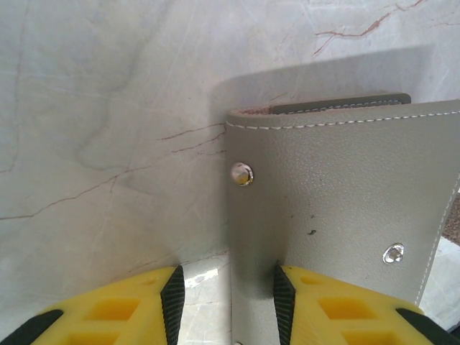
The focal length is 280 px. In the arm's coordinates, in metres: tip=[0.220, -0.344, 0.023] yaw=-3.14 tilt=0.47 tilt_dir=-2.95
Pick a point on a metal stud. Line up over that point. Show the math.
Metal stud: pixel (393, 254)
Where the gripper would land: (227, 279)
Offset right in the image ≈ 0.061 m
Offset up in the image ≈ 0.000 m
Image right, in the arm's axes = (cos(yaw), sin(yaw)) = (cos(-3.14), sin(-3.14)) = (-1.000, -0.002)
Image up, in the arm's axes = (-sin(yaw), cos(yaw)) = (0.002, -1.000)
Move = offset right · image right + offset up · image up = 0.061 · (-1.000, -0.002) + 0.000 · (0.002, -1.000) = (-0.061, 0.000) m
New position = tip + move = (0.220, -0.344) + (-0.061, 0.000) = (0.159, -0.344) m
Length of the move = √((-0.061)² + 0.000²) = 0.061 m
Lined up already (within 0.02 m)? 0.061 ≥ 0.02, so no
